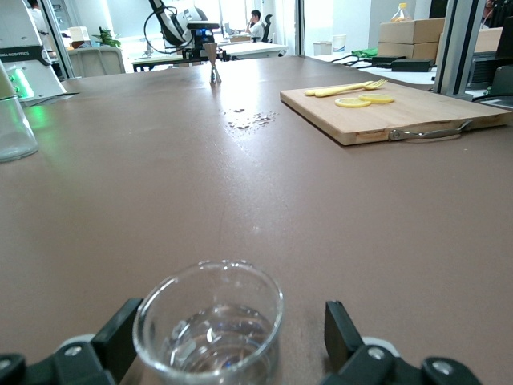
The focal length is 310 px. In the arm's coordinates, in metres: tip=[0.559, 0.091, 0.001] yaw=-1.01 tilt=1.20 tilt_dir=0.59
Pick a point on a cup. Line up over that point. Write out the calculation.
Cup: at (210, 329)
Spot straight below the gripper: (238, 309)
Gap right in the image ≈ -0.014 m
Gap up in the image ≈ -0.010 m
Image right, in the arm's axes = (cos(yaw), sin(yaw)) = (cos(-1.01), sin(-1.01)) = (0.532, -0.847)
Image up, in the arm's axes = (-sin(yaw), cos(yaw)) = (0.847, 0.532)
Move = gap right × image right + gap up × image up = -0.014 × (0.532, -0.847) + (-0.010) × (0.847, 0.532) = (-0.016, 0.007) m
Target = tip + move = (0.559, 0.091) + (-0.016, 0.007) = (0.543, 0.098) m
Length of the move = √((-0.016)² + 0.007²) = 0.017 m
Lined up before moving (within 0.02 m)? 0.017 < 0.02, so yes
